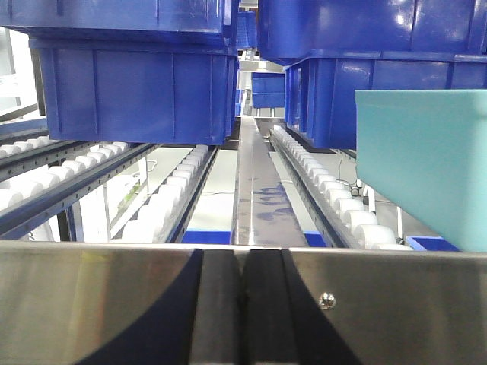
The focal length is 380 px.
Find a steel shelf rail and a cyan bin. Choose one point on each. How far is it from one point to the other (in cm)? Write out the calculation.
Steel shelf rail: at (100, 297), depth: about 18.5 cm
Cyan bin: at (422, 168), depth: about 29.4 cm
Offset across the image: about 22.0 cm
Depth offset = 29.4 - 18.5 = 10.9 cm
Distance = sqrt(offset across the image^2 + depth offset^2) = sqrt(22.0^2 + 10.9^2) = 24.6 cm
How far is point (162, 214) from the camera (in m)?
0.34
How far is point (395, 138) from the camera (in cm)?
35.0
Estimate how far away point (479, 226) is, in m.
0.22
